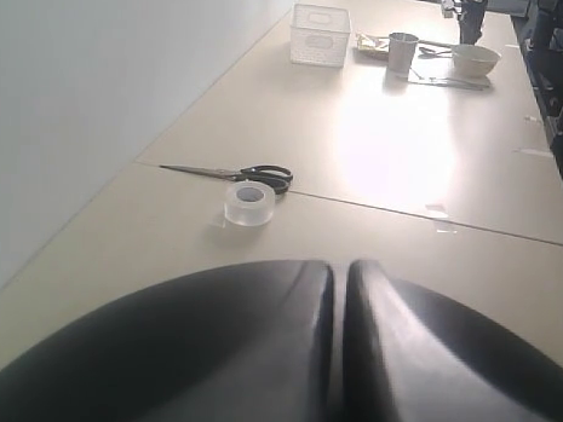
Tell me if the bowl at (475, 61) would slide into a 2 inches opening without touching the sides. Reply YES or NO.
NO
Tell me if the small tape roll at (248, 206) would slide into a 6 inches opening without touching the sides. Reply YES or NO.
YES
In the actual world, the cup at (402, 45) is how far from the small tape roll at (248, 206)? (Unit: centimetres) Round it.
I get 70 centimetres.
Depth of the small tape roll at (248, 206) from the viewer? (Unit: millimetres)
Somewhere near 779 millimetres.
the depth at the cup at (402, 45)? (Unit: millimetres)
The camera is 1350 millimetres from the cup at (402, 45).
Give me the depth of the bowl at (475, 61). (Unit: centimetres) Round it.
138 centimetres or so.
